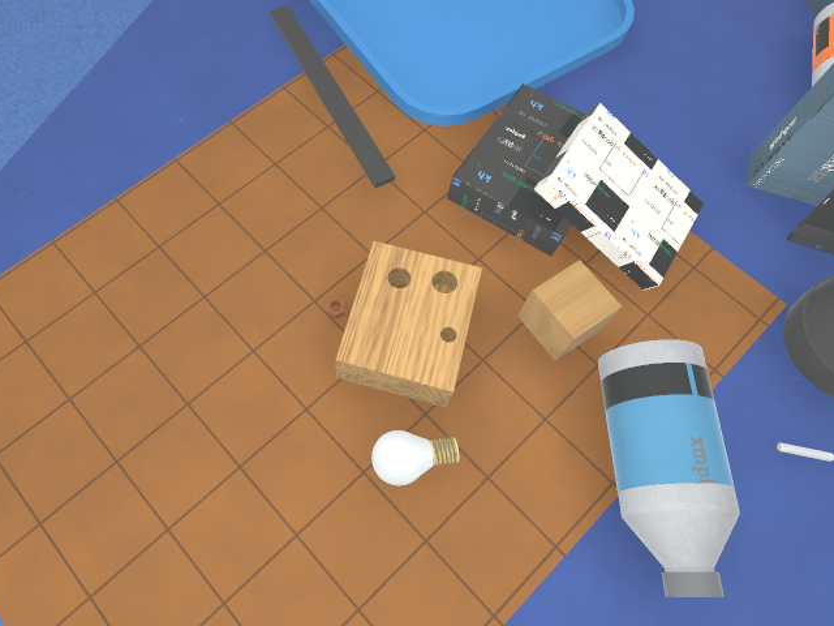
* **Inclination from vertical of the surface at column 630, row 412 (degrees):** 33 degrees
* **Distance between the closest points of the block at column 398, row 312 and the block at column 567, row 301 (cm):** 3.6 centimeters
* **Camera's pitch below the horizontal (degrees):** 65 degrees
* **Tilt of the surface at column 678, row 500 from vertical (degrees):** 66 degrees
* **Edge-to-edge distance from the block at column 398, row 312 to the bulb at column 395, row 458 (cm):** 2.4 centimeters
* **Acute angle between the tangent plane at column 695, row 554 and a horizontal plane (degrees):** 35 degrees
